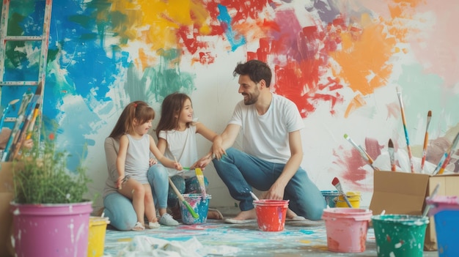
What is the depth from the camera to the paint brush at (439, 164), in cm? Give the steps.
Edge pixels: (447, 152), (434, 174)
Real size parallel to the image plane ≈ 11.9 cm
Apparent size = √((447 - 434)² + (174 - 152)²) = 26 px
Focal length ≈ 530 px
Distance from the camera = focal length · real size / apparent size = 530 · 11.9 / 26 = 242.6 cm
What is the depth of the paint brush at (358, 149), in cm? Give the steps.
Edge pixels: (344, 133), (377, 169)
Real size parallel to the image plane ≈ 25.2 cm
Apparent size = √((377 - 344)² + (169 - 133)²) = 49 px
Distance from the camera = focal length · real size / apparent size = 530 · 25.2 / 49 = 272.6 cm
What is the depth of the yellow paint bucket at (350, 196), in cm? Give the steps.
Edge pixels: (334, 198), (360, 200)
Real size parallel to the image plane ≈ 16.2 cm
Apparent size = √((360 - 334)² + (200 - 198)²) = 26 px
Distance from the camera = focal length · real size / apparent size = 530 · 16.2 / 26 = 330.2 cm
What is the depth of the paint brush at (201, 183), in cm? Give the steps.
Edge pixels: (196, 168), (205, 198)
Real size parallel to the image plane ≈ 19.3 cm
Apparent size = √((205 - 196)² + (198 - 168)²) = 31 px
Distance from the camera = focal length · real size / apparent size = 530 · 19.3 / 31 = 330.0 cm
